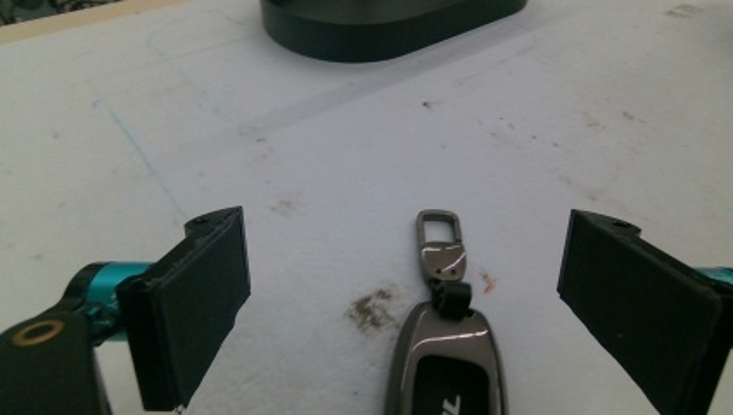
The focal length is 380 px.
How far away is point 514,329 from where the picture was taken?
0.533 feet

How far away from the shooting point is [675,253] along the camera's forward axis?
19.3cm

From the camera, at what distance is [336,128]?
0.792 feet

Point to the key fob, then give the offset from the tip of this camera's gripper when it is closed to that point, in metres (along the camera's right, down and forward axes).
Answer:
[441, 358], offset (0.018, 0.047, 0.022)

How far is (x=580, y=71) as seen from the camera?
1.004 feet

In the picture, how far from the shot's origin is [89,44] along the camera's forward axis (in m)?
0.29

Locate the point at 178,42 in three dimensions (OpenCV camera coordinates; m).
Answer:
(-0.151, -0.133, 0.300)

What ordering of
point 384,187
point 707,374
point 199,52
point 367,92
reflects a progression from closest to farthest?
point 707,374 < point 384,187 < point 367,92 < point 199,52

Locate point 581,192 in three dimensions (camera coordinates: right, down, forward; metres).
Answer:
(0.125, -0.009, 0.217)

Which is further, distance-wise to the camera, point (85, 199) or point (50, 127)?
point (50, 127)

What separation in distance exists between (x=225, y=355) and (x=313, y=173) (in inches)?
4.16

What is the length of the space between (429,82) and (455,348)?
0.678 ft

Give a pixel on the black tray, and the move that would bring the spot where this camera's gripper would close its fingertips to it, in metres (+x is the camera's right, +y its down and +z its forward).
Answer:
(388, 26), offset (0.006, -0.142, 0.164)

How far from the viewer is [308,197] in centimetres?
20.4

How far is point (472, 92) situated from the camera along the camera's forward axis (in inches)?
10.89

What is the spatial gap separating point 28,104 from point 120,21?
0.391ft

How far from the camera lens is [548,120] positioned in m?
0.26

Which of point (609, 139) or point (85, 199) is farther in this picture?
point (609, 139)

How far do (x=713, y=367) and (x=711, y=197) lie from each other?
22.1cm
